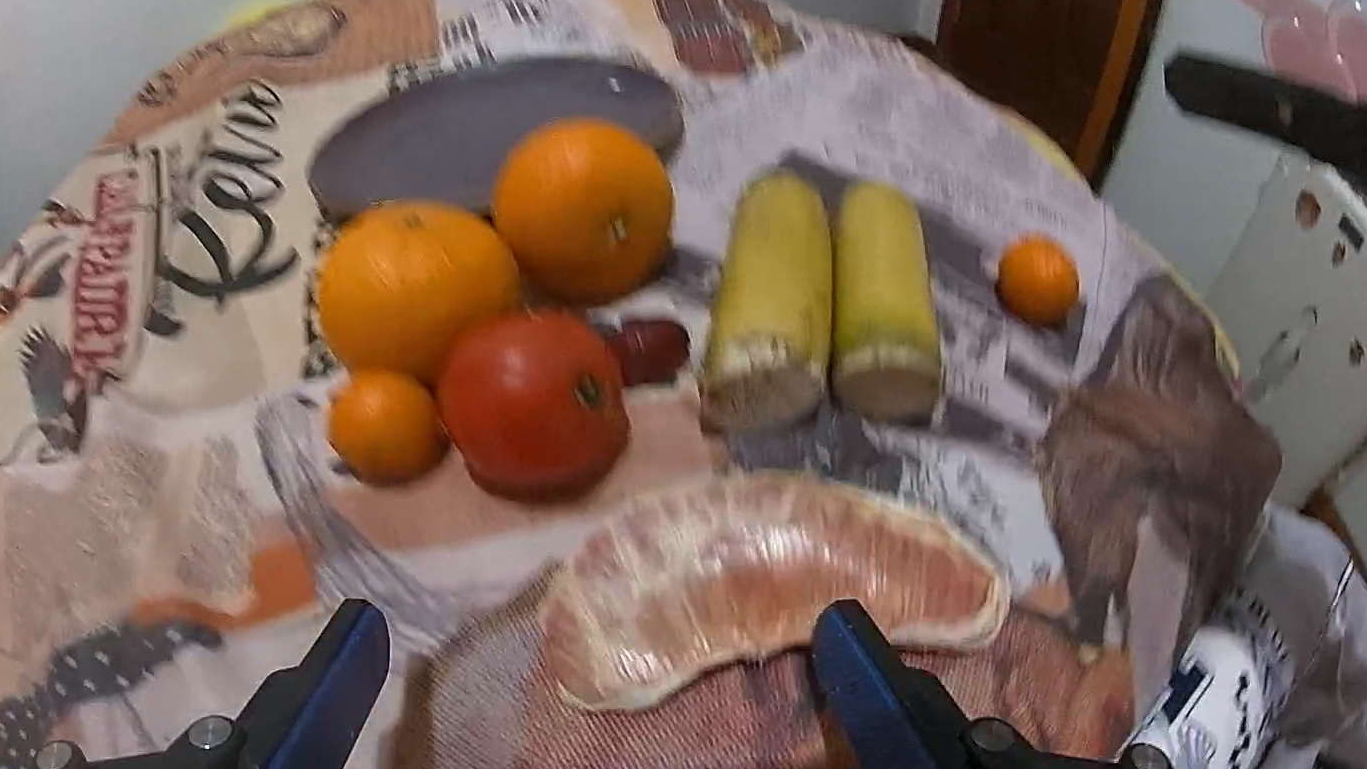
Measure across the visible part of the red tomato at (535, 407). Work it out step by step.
Actual size ≈ 4.7 cm
Edge pixels: (443, 421), (623, 394)
Size in the image = √((623 − 443)² + (421 − 394)²) = 182 px
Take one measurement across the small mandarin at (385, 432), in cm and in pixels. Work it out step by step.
Actual size ≈ 3.4 cm
Edge pixels: (369, 371), (400, 484)
Size in the image = √((400 − 369)² + (484 − 371)²) = 117 px
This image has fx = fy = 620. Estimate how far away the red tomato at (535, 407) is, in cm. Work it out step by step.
Distance = focal length × actual size / size in the image = 620 × 4.7 / 182 = 16.0 cm
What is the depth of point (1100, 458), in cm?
15.2
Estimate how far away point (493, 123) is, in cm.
30.5
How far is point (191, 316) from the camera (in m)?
0.236
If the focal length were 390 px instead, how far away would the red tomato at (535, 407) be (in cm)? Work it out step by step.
Distance = focal length × actual size / size in the image = 390 × 4.7 / 182 = 10.1 cm
